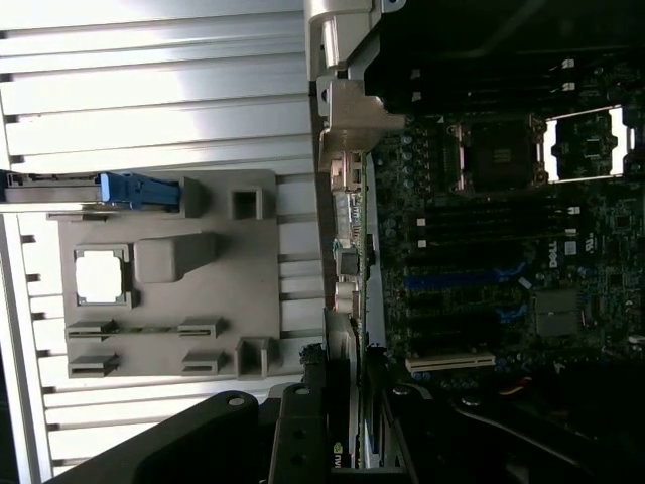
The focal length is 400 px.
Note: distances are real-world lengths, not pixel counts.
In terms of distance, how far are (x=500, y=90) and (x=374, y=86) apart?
121 millimetres

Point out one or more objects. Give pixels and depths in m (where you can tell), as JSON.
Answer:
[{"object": "motherboard", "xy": [504, 233], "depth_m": 0.387}, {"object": "grey holder tray", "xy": [171, 301], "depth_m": 0.402}, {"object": "gpu", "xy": [343, 261]}]

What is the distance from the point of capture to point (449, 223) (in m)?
0.384

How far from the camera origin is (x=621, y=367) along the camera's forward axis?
1.308ft

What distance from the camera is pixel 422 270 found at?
0.388m

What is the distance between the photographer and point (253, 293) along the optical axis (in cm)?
40.3

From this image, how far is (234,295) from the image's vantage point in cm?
40.3

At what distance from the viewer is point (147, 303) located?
401mm

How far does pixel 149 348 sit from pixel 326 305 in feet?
0.612

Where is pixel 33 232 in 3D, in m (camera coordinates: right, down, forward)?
(-0.293, -0.015, 0.400)

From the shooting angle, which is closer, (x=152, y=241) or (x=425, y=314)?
(x=152, y=241)

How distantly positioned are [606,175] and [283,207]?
1.046 feet

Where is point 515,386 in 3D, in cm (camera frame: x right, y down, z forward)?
(18.2, 13.1, 37.0)

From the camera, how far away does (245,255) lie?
0.400 m

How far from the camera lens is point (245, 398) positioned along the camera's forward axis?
0.332 ft

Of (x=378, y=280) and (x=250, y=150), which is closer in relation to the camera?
(x=378, y=280)

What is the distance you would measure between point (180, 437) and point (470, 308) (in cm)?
35.8

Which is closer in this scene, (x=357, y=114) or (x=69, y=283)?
(x=357, y=114)
